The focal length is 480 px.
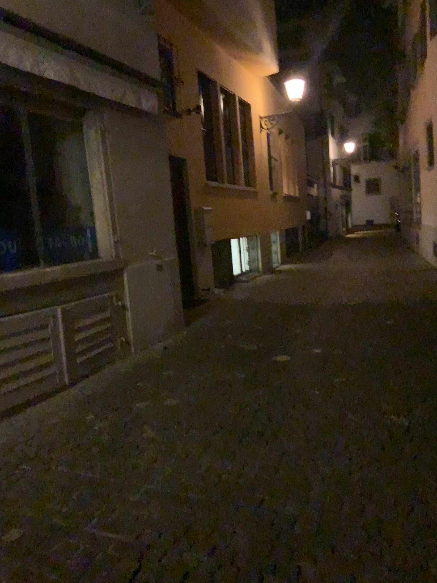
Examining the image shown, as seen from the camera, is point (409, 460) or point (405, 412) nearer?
point (409, 460)

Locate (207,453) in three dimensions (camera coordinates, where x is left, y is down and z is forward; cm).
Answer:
(7, 108, 312)

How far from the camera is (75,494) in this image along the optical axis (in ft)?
8.88

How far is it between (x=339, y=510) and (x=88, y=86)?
411 cm

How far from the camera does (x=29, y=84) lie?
414cm

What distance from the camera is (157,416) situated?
3715mm

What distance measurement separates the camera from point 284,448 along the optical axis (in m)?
3.14

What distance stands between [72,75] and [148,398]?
2942 millimetres

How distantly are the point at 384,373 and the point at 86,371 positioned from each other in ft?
9.22

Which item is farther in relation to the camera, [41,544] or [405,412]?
[405,412]

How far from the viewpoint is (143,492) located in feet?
8.91

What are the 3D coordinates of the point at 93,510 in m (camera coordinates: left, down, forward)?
(0.66, 1.19, 2.56)

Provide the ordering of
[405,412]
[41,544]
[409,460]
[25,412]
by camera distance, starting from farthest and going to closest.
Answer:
[25,412], [405,412], [409,460], [41,544]

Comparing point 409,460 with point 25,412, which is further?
point 25,412

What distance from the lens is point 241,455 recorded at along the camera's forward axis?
3.08 meters

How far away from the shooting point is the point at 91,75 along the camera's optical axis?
458cm

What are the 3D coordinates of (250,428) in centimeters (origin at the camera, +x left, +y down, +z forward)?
(-23, 102, 346)

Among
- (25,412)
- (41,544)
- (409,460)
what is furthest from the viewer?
(25,412)

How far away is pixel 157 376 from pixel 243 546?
2.53 m

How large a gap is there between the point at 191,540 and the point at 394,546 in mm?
932

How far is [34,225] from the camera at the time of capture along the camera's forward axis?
4.45 m

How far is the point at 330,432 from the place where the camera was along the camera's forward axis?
10.9ft

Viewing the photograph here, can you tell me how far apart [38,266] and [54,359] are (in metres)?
0.86
